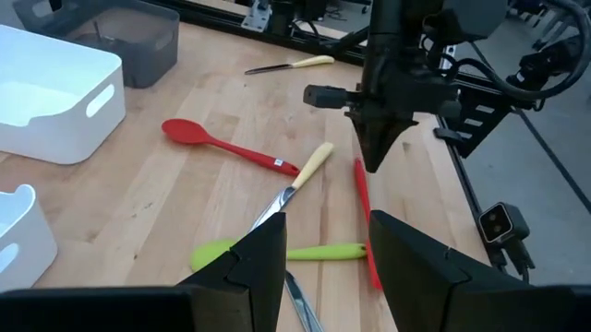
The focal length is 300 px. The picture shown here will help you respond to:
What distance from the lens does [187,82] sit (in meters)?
0.508

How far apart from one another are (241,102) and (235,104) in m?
0.011

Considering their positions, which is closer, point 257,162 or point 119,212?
point 119,212

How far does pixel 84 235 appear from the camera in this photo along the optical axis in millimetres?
298

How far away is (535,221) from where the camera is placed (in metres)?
1.649

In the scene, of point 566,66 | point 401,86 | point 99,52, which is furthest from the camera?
point 566,66

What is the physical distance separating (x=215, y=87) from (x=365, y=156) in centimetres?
29.6

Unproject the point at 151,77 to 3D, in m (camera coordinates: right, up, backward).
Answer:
(-0.232, 0.147, -0.472)

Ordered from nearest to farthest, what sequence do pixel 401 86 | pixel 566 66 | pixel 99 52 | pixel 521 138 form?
1. pixel 401 86
2. pixel 99 52
3. pixel 566 66
4. pixel 521 138

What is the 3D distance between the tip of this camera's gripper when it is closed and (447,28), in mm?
233

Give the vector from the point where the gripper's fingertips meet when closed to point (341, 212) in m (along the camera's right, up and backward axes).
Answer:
(0.046, -0.036, -0.275)

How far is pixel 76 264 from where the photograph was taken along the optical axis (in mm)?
278

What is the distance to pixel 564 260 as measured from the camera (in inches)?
59.04

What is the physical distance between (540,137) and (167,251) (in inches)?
110.59

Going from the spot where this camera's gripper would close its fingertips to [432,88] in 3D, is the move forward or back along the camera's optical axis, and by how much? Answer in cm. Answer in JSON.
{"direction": "forward", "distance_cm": 16.7}

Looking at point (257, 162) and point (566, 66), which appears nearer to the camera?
point (257, 162)

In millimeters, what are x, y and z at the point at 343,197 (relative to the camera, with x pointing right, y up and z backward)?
(62, -38, -403)

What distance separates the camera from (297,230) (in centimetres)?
35.4

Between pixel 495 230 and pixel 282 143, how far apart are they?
0.311m

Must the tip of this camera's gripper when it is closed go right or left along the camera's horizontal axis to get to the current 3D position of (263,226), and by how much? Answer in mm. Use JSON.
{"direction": "left", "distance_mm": 21}

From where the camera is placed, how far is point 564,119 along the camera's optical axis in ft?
8.454

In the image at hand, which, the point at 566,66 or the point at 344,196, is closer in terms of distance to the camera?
the point at 344,196

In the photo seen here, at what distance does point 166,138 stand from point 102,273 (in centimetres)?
19.3

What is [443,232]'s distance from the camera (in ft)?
1.300

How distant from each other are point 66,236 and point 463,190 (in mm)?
516

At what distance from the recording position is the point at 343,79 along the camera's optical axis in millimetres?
623

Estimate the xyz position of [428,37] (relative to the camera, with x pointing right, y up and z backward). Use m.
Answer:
(0.130, 0.132, -0.296)
